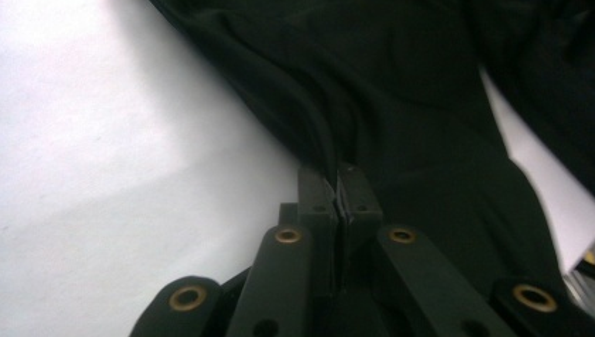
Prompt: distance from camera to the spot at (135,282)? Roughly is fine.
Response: 11 cm

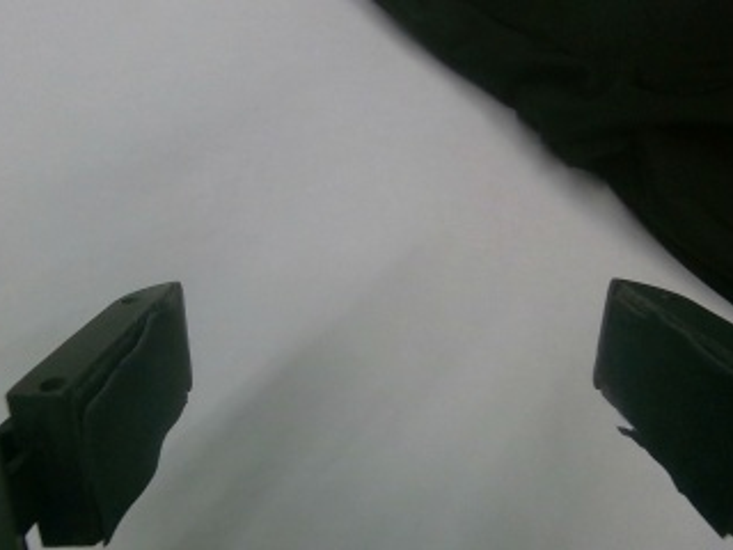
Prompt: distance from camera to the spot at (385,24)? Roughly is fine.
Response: 22 cm

